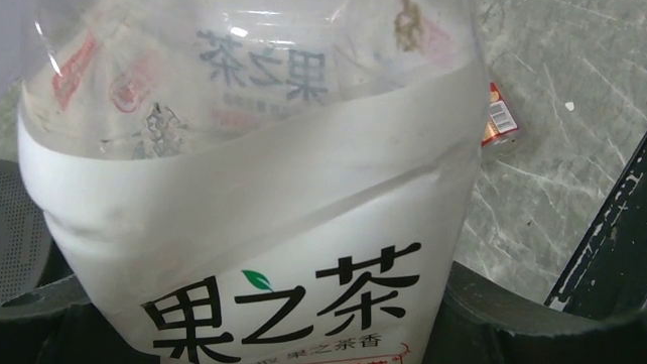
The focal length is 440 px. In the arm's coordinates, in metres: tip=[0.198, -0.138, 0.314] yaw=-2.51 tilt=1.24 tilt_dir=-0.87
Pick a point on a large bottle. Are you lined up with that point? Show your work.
Large bottle: pixel (271, 232)
Going straight down, the gripper lands at: (296, 225)
Error right in the image ≈ 0.016 m (as if seen from straight overhead; perspective puts the point's pixel left of the landing spot)
Error up in the image ≈ -0.020 m
Image right, in the arm's axes = (cos(yaw), sin(yaw)) = (cos(-2.51), sin(-2.51)) = (-0.807, -0.590)
Image up, in the arm's axes = (-sin(yaw), cos(yaw)) = (0.590, -0.807)
Move = error right × image right + error up × image up = 0.016 × (-0.807, -0.590) + (-0.020) × (0.590, -0.807) = (-0.025, 0.007) m
Target = tip + move = (0.198, -0.138) + (-0.025, 0.007) = (0.173, -0.131) m
Length of the move = √((-0.025)² + 0.007²) = 0.026 m
Lined up (within 0.02 m)? 0.026 ≥ 0.02, so no
